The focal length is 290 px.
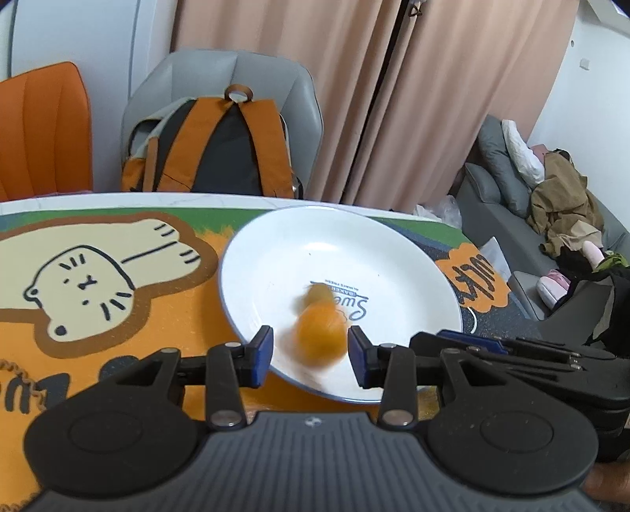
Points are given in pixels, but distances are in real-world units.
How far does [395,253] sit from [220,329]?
0.617 feet

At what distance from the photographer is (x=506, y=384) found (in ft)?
0.213

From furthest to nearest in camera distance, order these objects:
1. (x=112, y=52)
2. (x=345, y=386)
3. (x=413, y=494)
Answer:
1. (x=112, y=52)
2. (x=345, y=386)
3. (x=413, y=494)

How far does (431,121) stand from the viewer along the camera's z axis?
1.444 m

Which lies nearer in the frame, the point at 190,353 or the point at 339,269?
the point at 190,353

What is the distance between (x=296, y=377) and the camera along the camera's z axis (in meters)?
0.162

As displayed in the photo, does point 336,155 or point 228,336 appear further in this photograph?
point 336,155

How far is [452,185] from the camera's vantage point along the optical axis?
1.906 metres

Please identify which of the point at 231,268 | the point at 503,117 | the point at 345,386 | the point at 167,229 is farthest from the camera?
the point at 503,117

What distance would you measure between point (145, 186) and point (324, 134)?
1.129 metres

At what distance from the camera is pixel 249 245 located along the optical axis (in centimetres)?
24.1

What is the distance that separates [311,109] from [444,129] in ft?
4.208

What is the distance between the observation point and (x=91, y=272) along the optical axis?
214 mm

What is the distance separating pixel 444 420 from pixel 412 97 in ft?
5.312

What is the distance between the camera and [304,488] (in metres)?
0.040

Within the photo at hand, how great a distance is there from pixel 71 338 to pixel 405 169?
1778mm

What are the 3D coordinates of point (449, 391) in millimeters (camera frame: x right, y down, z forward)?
(41, 38, 74)

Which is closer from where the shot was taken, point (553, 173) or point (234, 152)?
point (234, 152)

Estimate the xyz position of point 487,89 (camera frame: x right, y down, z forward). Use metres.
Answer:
(1.102, -1.083, 1.356)

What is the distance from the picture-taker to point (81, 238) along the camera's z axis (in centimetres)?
23.9

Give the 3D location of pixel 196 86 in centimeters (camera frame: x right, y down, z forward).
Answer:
(-27.2, -41.6, 56.4)

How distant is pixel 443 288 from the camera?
258 millimetres

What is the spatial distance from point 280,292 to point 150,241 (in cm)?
14.4
